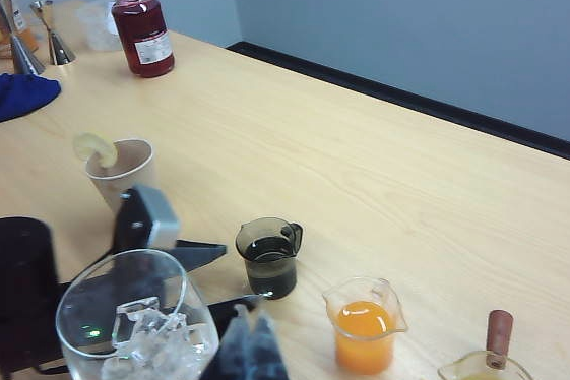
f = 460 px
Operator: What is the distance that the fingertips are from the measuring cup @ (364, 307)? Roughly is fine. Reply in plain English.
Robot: The gap is 33 cm.
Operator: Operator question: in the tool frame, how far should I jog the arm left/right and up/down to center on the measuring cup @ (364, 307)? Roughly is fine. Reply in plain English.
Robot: Shift 6 cm to the right and 25 cm down.
